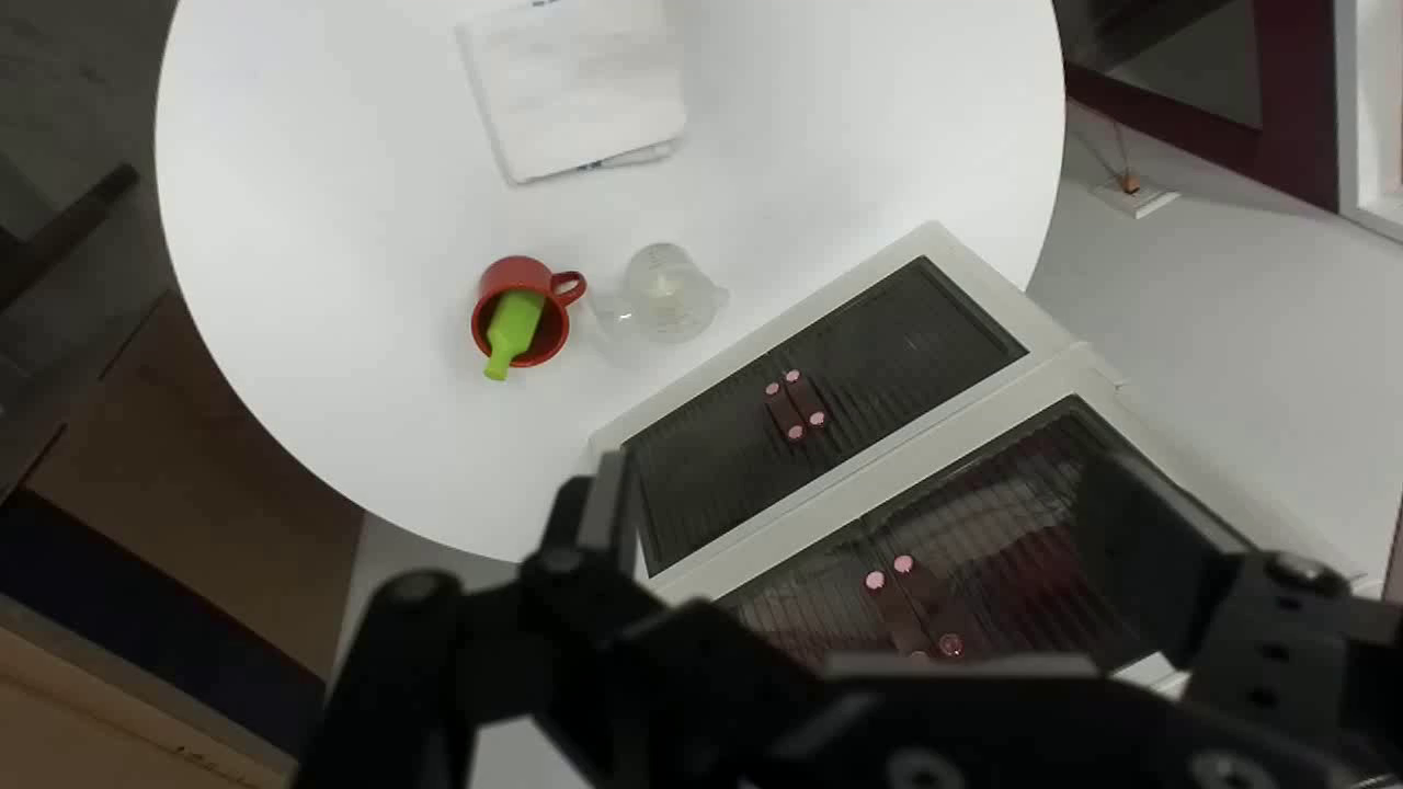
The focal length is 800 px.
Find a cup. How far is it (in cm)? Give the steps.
Location: (668, 293)
Edge pixels: (625, 269), (691, 338)
Apparent span = sqrt((691 - 625)^2 + (338 - 269)^2) = 95 px
Actual span ≈ 10.2 cm
Distance = focal length * actual span / apparent span = 800 * 10.2 / 95 = 85.9 cm
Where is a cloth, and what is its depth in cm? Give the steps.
Location: (575, 87)
Edge pixels: (476, 103), (680, 62)
Apparent span = sqrt((680 - 476)^2 + (103 - 62)^2) = 208 px
Actual span ≈ 18.9 cm
Distance = focal length * actual span / apparent span = 800 * 18.9 / 208 = 72.7 cm
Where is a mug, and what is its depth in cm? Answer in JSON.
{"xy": [514, 271], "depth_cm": 79.8}
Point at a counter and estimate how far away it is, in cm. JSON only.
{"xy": [330, 163], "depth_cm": 73.1}
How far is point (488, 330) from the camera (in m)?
0.802
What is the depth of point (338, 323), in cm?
81.6
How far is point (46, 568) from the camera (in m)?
1.038
